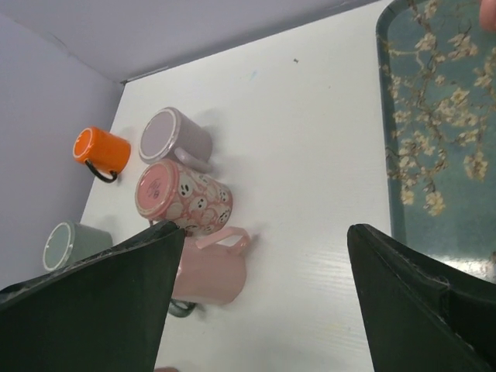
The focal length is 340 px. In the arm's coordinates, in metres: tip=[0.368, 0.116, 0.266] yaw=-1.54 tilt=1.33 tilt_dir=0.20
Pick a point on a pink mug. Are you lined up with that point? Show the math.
Pink mug: pixel (210, 280)
Going straight down, the gripper lands at: (404, 284)
Gap right in the picture ≈ -0.218 m
Gap up in the picture ≈ 0.012 m
Picture right, in the arm's axes = (cos(yaw), sin(yaw)) = (cos(-1.54), sin(-1.54)) = (0.031, -1.000)
Picture up, in the arm's axes = (-sin(yaw), cos(yaw)) = (1.000, 0.031)
Move = gap right × picture right + gap up × picture up = -0.218 × (0.031, -1.000) + 0.012 × (1.000, 0.031) = (0.005, 0.218) m
New position = tip + move = (0.368, 0.116) + (0.005, 0.218) = (0.373, 0.334) m
Length of the move = √(0.005² + 0.218²) = 0.218 m
Lined up (within 0.02 m)? 0.218 ≥ 0.02, so no
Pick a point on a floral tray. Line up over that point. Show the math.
Floral tray: pixel (493, 96)
Going straight down, the gripper lands at: (404, 284)
Gap right in the picture ≈ 0.120 m
Gap up in the picture ≈ 0.183 m
Picture right, in the arm's axes = (cos(yaw), sin(yaw)) = (cos(-1.54), sin(-1.54)) = (0.031, -1.000)
Picture up, in the arm's axes = (-sin(yaw), cos(yaw)) = (1.000, 0.031)
Move = gap right × picture right + gap up × picture up = 0.120 × (0.031, -1.000) + 0.183 × (1.000, 0.031) = (0.187, -0.114) m
New position = tip + move = (0.368, 0.116) + (0.187, -0.114) = (0.555, 0.002) m
Length of the move = √(0.187² + (-0.114)²) = 0.219 m
Already lined up (within 0.02 m)? 0.219 ≥ 0.02, so no
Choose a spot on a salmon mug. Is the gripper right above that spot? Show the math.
Salmon mug: pixel (182, 197)
Going straight down, the gripper lands at: (404, 284)
Gap right in the picture ≈ -0.244 m
Gap up in the picture ≈ 0.116 m
Picture right, in the arm's axes = (cos(yaw), sin(yaw)) = (cos(-1.54), sin(-1.54)) = (0.031, -1.000)
Picture up, in the arm's axes = (-sin(yaw), cos(yaw)) = (1.000, 0.031)
Move = gap right × picture right + gap up × picture up = -0.244 × (0.031, -1.000) + 0.116 × (1.000, 0.031) = (0.108, 0.248) m
New position = tip + move = (0.368, 0.116) + (0.108, 0.248) = (0.476, 0.364) m
Length of the move = √(0.108² + 0.248²) = 0.270 m
Lined up (within 0.02 m)? 0.270 ≥ 0.02, so no
